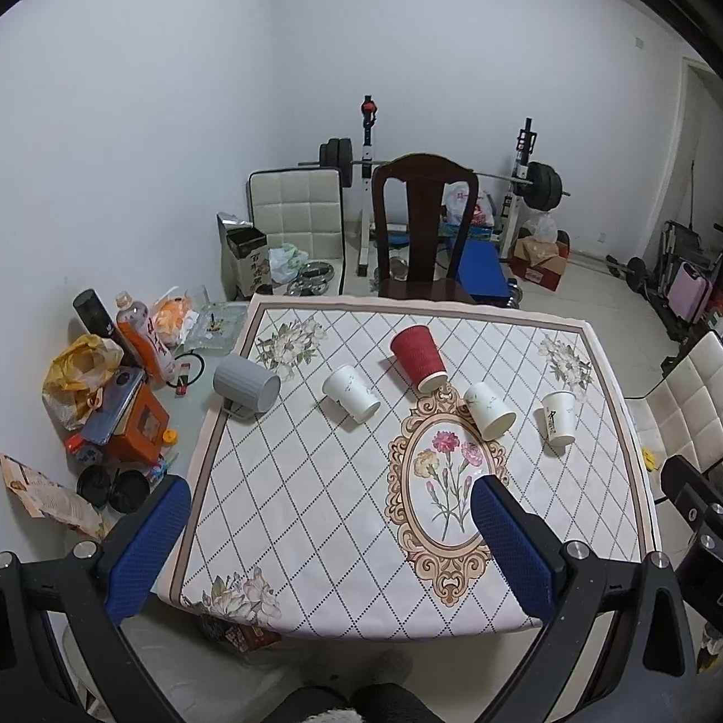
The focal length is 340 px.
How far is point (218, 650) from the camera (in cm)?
55.9
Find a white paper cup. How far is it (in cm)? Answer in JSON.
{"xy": [350, 391], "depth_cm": 58.5}
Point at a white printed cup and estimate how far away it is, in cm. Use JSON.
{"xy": [558, 417], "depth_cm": 52.5}
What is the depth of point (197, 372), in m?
0.71
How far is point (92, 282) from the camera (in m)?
0.58
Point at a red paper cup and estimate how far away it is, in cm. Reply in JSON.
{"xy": [418, 359], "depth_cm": 61.4}
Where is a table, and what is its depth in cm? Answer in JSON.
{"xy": [303, 533], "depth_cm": 49.2}
